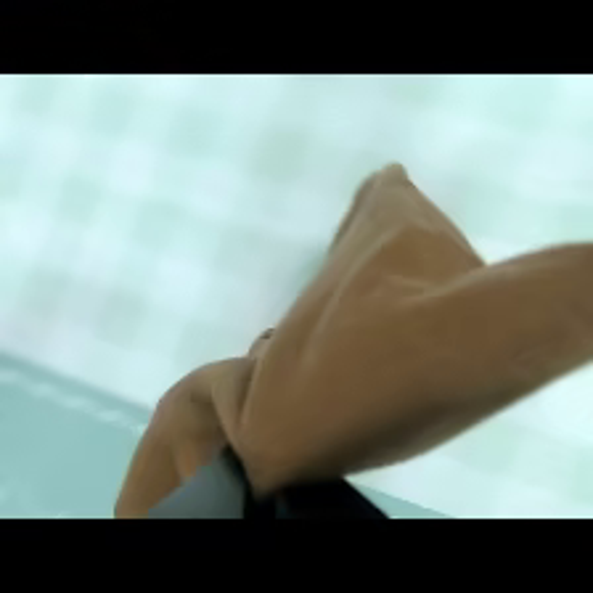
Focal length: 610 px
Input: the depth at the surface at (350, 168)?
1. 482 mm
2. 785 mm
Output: 1
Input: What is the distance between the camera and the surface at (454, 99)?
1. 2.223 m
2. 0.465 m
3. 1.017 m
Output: 2
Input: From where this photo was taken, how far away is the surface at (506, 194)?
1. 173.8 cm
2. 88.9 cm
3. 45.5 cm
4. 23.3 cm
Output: 3
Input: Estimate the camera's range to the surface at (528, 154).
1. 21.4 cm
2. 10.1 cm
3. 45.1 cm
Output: 3
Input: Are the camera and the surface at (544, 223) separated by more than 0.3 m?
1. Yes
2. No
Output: 1
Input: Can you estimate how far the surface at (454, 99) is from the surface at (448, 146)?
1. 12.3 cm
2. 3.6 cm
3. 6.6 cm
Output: 2
